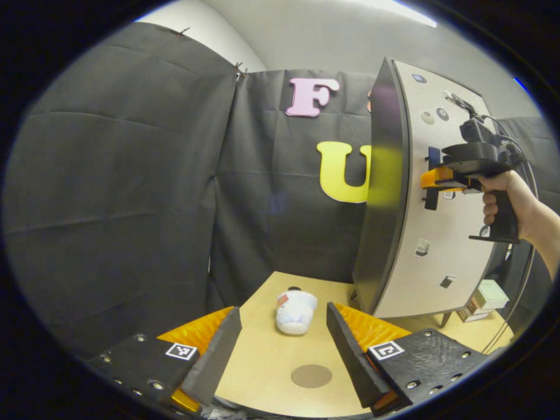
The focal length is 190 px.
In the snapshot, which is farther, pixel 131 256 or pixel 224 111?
pixel 224 111

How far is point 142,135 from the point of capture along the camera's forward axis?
54.8 centimetres

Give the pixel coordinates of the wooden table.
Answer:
[260, 376]

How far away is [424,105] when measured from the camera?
30.2 cm

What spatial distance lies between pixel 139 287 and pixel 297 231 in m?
0.791

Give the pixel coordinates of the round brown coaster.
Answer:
[311,376]

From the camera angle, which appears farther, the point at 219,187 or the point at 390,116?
the point at 219,187

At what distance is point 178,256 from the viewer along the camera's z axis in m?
0.750

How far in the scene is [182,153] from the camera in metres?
0.742

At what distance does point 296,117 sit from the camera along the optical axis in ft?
2.940

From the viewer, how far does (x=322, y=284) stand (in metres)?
0.854

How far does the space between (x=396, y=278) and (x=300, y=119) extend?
35.85 inches

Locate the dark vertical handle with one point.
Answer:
(431, 200)

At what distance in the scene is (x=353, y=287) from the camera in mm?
811

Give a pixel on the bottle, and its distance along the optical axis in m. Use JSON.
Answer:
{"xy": [294, 312], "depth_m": 0.482}

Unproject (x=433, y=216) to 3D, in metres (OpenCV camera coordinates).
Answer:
(0.354, 0.015, 0.336)

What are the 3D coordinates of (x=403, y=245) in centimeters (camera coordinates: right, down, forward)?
(28.3, 9.2, 36.5)

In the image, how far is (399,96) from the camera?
323 mm

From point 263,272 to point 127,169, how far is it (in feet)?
2.815

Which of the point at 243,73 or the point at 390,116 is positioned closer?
the point at 390,116

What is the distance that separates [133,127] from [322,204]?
90.5 cm
